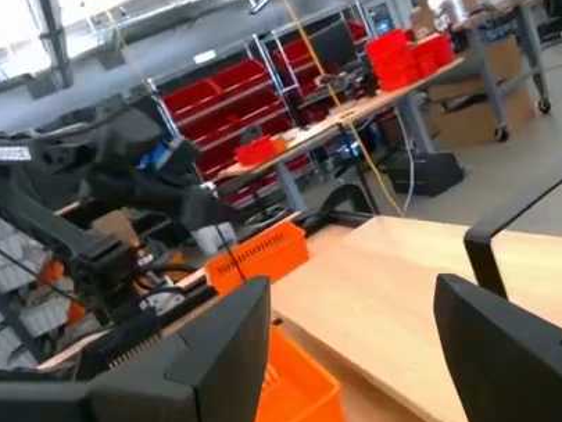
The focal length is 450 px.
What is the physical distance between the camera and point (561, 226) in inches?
76.90

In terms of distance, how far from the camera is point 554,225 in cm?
199.4

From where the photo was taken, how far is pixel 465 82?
3394 millimetres

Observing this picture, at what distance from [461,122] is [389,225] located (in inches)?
131.54

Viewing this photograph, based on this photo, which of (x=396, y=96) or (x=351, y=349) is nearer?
(x=351, y=349)

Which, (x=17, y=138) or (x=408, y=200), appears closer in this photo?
(x=17, y=138)

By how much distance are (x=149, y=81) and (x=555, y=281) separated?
15.004 feet

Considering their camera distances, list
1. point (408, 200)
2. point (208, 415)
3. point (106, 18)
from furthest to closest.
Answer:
point (106, 18) > point (408, 200) > point (208, 415)

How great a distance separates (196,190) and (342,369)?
0.282 m

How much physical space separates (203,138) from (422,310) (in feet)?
12.474

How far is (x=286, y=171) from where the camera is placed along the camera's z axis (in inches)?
110.54

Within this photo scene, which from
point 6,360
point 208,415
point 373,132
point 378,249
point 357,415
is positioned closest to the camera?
point 208,415

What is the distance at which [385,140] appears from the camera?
12.563 ft

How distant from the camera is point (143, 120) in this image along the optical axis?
565mm

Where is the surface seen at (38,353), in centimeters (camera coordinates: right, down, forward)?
(-130.3, 76.7, 248.9)

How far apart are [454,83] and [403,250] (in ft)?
11.171

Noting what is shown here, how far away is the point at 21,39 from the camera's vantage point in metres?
3.937

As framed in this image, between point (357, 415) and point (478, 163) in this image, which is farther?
point (478, 163)

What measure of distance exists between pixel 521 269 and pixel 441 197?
2.686 metres

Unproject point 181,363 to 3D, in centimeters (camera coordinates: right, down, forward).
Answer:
(-1.4, 2.1, 6.4)

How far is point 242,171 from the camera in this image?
101.90 inches

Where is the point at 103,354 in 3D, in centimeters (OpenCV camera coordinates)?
(-24.6, 20.0, 63.8)

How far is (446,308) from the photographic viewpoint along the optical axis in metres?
0.097
